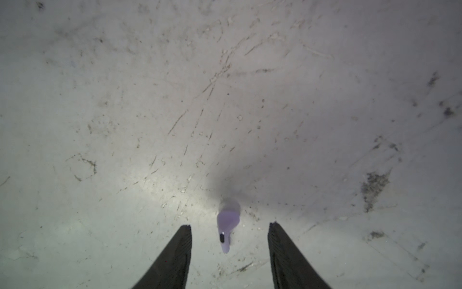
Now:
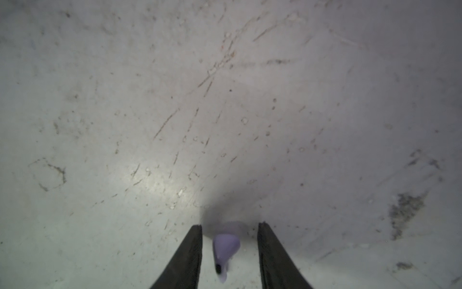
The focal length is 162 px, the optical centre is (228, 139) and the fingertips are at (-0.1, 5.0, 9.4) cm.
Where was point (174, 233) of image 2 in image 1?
[185, 213]
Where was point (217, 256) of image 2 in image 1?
[221, 231]
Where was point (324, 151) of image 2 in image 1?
[305, 140]
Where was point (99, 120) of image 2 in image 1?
[124, 121]
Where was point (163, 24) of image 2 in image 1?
[174, 45]
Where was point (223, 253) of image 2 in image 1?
[225, 229]
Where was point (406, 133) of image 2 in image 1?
[369, 123]
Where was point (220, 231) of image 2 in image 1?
[222, 209]
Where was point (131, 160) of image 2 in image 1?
[149, 153]
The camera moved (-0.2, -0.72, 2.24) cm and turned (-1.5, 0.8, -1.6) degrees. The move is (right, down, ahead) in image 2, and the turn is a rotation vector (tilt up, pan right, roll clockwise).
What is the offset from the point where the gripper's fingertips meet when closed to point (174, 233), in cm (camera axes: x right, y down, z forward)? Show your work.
Match in image 1: (185, 213)
Lens distortion: small
Corrected for the turn = (185, 213) rotated by (1.5, -0.8, 1.6) degrees = (181, 207)
Shift in y = 207 - 233 = -26 px
Pixels from centre = 207 - 139 = 68 px
Depth = (focal length * move down - pixels from centre * move ahead) / shift = (162 * (-0.72) - 68 * 2.24) / (-26) = (-116.64 - 152.32) / (-26) = -268.96 / (-26) = 10.3 cm
Right of the camera: about -3.4 cm
Down from the camera: about 5.6 cm
From the fingertips = (right, down, depth) - fingertips = (-3.4, 5.6, 10.3) - (-0.1, 5.0, 9.4) = (-3.3, 0.6, 0.9) cm
Would closing now pinch that exact spot? maybe
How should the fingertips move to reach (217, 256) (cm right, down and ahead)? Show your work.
Match in image 1: (221, 231)
Lens distortion: small
Corrected for the turn = (221, 231) rotated by (1.5, -0.8, 1.6) degrees = (216, 225)
Shift in y = 225 - 256 = -31 px
Pixels from centre = 225 - 139 = 86 px
Depth = (focal length * move down - pixels from centre * move ahead) / shift = (162 * (-0.72) - 86 * 2.24) / (-31) = (-116.64 - 192.64) / (-31) = -309.28 / (-31) = 10.0 cm
Right of the camera: about -0.6 cm
Down from the camera: about 6.8 cm
From the fingertips = (right, down, depth) - fingertips = (-0.6, 6.8, 10.0) - (-0.1, 5.0, 9.4) = (-0.5, 1.8, 0.6) cm
Would closing now pinch that exact spot? maybe
